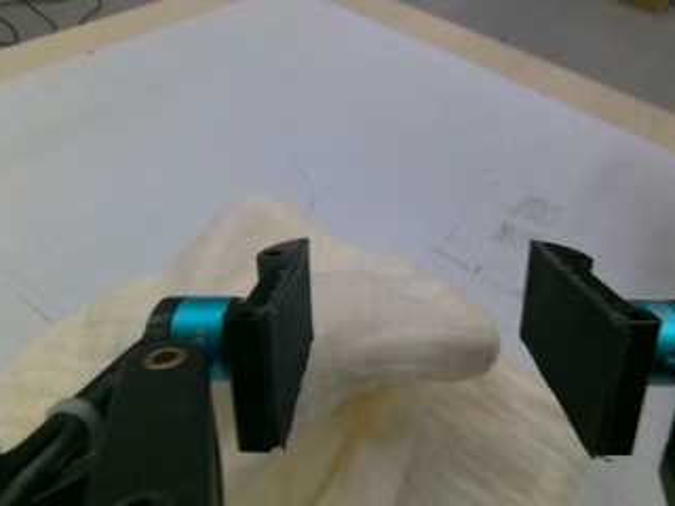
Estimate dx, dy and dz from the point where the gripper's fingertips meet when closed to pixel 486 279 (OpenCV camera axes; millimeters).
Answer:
(52, 6, 102)

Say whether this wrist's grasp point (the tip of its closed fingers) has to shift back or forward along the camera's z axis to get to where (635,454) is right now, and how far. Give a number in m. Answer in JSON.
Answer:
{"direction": "forward", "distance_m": 0.052}

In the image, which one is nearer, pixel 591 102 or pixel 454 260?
pixel 454 260

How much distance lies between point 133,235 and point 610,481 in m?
0.218

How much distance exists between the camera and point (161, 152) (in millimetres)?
252

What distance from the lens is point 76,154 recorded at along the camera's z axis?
0.804 ft

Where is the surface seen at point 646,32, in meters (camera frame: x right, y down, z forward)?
(1.490, -1.064, 2.073)

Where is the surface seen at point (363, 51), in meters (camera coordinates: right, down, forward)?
(0.021, -0.156, 0.351)

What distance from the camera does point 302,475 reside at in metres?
0.123

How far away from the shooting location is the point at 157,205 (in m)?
0.227

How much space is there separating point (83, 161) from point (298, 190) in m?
0.110

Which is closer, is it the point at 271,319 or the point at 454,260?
the point at 271,319

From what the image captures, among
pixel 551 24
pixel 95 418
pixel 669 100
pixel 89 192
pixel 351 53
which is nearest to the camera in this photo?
pixel 95 418

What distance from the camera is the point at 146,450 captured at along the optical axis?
0.052m

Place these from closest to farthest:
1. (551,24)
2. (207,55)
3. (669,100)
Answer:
(207,55) < (669,100) < (551,24)

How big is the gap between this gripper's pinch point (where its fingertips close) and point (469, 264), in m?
0.116

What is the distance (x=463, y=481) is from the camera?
0.383 ft

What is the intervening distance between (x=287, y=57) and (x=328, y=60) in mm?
29

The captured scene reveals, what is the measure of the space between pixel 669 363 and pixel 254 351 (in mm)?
66

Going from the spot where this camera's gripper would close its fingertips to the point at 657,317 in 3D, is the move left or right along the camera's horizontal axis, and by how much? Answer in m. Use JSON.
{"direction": "right", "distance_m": 0.029}

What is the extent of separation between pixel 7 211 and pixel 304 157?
14.2cm

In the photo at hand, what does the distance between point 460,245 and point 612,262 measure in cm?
8.2

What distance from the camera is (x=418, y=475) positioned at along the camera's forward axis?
120mm

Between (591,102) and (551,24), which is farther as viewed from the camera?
(551,24)

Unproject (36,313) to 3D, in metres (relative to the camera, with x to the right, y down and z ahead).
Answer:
(-0.116, 0.023, 0.185)

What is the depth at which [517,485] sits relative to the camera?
117mm

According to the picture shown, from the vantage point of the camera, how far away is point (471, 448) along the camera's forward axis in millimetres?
122
